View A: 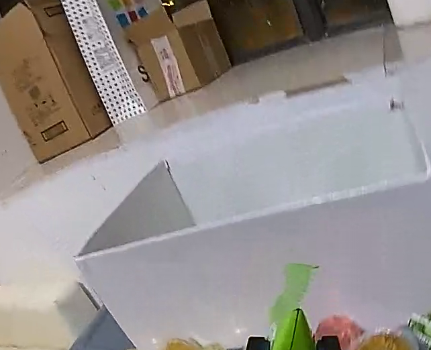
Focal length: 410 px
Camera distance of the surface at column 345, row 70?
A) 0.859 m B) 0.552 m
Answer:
B) 0.552 m
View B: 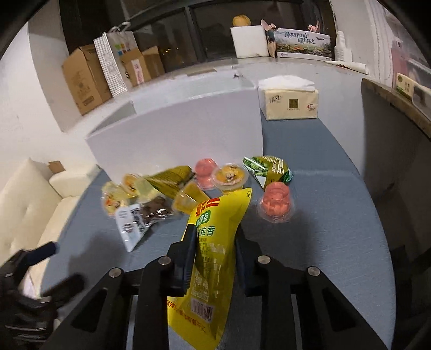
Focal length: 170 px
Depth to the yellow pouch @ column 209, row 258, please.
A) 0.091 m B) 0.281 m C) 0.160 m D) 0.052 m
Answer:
A) 0.091 m
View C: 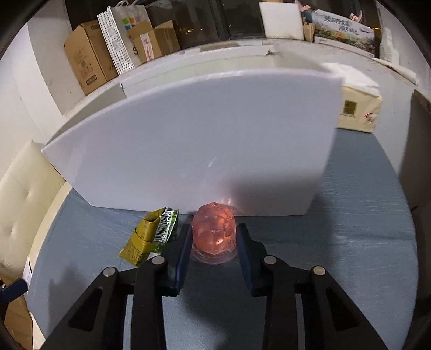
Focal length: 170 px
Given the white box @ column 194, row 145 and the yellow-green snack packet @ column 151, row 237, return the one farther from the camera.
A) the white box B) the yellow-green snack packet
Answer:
B) the yellow-green snack packet
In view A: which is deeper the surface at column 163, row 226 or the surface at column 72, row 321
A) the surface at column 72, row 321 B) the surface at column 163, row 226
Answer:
A) the surface at column 72, row 321
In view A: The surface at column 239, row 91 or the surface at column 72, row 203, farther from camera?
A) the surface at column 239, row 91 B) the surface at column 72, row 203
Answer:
B) the surface at column 72, row 203
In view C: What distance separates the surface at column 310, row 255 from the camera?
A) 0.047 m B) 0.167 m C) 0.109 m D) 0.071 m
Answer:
C) 0.109 m
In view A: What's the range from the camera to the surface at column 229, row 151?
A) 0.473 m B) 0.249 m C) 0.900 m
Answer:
A) 0.473 m
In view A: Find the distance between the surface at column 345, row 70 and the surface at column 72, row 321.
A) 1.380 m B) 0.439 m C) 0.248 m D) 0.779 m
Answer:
D) 0.779 m
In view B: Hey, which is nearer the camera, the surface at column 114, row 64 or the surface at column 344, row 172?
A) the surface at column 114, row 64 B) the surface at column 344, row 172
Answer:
B) the surface at column 344, row 172
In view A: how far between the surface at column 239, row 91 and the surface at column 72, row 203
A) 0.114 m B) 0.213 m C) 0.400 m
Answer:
C) 0.400 m
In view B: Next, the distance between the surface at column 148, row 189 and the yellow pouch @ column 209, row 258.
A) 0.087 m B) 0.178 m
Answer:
B) 0.178 m
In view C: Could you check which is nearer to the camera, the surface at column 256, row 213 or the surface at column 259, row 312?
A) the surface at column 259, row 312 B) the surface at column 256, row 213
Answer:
A) the surface at column 259, row 312
